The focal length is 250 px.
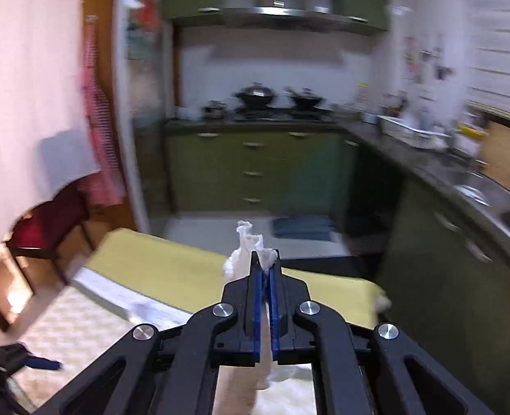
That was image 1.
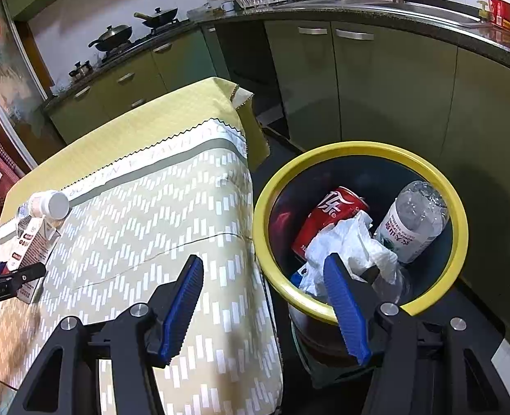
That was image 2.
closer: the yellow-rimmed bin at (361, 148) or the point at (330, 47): the yellow-rimmed bin at (361, 148)
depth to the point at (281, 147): 4.8 ft
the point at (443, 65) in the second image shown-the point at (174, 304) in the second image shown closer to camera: the point at (174, 304) in the second image shown
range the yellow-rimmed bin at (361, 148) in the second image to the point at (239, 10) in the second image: 5.6 ft
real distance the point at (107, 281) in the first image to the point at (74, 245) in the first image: 5.0 ft
